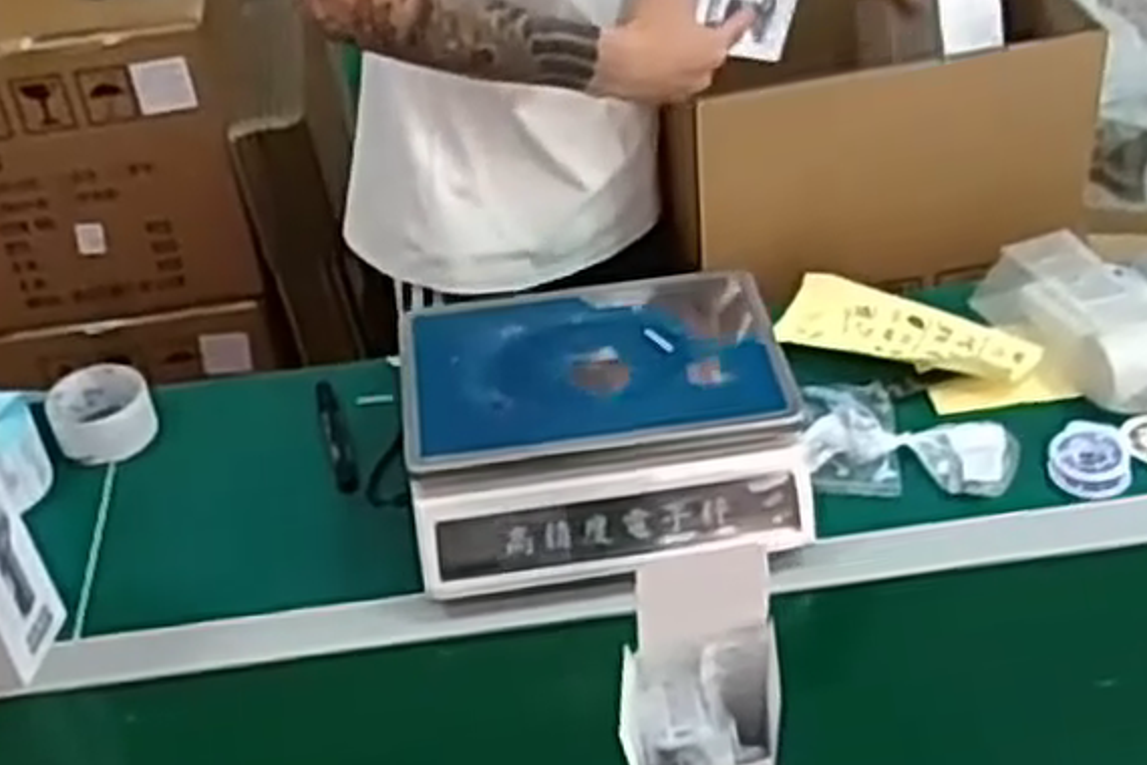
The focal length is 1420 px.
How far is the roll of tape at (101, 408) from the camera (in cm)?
119.8
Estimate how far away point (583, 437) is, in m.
1.00
